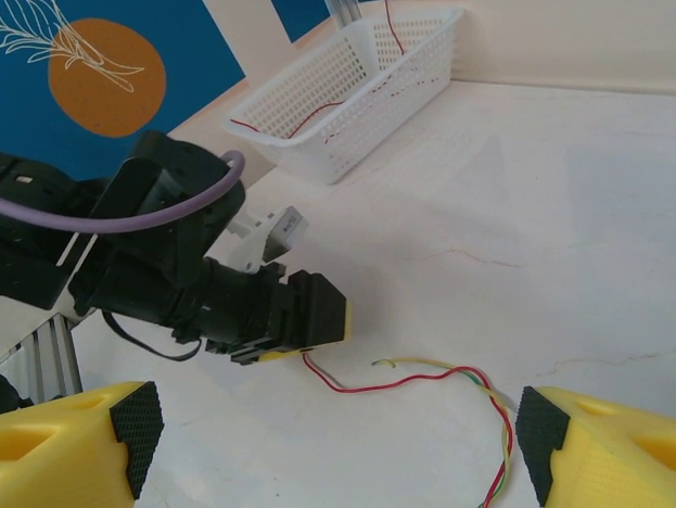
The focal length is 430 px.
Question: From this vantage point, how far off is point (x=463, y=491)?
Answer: 28.5cm

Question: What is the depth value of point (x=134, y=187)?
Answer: 22.5cm

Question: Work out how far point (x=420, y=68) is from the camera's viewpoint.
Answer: 60.2cm

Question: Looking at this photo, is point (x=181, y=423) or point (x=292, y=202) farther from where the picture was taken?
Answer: point (x=292, y=202)

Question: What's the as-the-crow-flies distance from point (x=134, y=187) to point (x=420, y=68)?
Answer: 49.5cm

